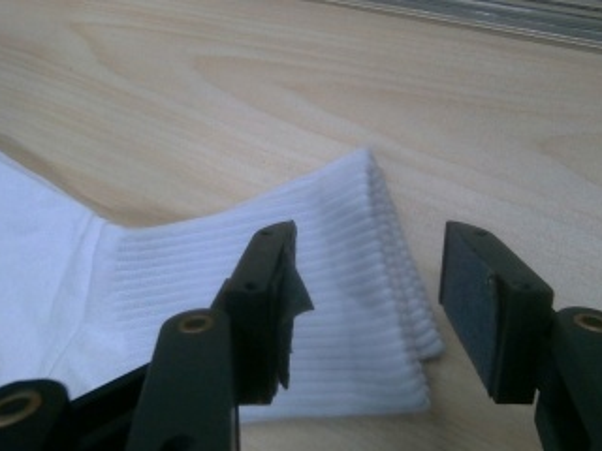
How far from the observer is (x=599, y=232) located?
11.8cm

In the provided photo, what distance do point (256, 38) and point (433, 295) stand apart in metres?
0.136

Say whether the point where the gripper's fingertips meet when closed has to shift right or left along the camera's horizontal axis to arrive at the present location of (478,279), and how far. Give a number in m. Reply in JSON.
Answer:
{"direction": "right", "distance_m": 0.018}

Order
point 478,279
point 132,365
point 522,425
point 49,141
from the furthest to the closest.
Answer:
point 49,141
point 132,365
point 522,425
point 478,279

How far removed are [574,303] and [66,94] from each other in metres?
0.247

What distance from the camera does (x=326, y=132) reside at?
16.0 centimetres

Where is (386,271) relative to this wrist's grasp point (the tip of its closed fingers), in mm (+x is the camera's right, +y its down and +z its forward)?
(11, 9, 22)

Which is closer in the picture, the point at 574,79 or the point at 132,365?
the point at 574,79

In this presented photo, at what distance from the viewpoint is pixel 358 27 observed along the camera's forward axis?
6.58 inches

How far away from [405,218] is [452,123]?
0.039 meters

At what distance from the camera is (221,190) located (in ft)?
0.563

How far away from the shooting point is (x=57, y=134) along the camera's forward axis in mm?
216

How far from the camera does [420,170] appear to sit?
0.469ft

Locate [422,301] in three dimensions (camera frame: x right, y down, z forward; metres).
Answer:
(0.039, 0.025, 0.130)

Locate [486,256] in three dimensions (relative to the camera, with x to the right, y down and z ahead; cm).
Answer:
(3.7, 0.6, 7.8)

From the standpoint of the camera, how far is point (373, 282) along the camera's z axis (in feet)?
0.440

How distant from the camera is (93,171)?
201 mm

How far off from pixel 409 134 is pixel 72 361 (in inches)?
6.42

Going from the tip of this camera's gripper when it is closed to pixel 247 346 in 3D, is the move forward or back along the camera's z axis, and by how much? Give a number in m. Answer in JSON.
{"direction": "back", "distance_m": 0.037}

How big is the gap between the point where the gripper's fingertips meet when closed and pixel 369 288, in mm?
28

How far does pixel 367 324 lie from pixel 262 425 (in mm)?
51

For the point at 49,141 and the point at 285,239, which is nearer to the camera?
the point at 285,239

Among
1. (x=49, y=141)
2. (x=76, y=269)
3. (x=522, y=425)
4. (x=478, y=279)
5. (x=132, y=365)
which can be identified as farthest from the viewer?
(x=49, y=141)

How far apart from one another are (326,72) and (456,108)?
0.055 meters

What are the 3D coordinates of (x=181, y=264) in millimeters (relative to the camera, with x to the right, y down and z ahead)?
(-47, 15, 167)

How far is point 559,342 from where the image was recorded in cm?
6.3

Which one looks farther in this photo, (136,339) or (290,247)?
(136,339)
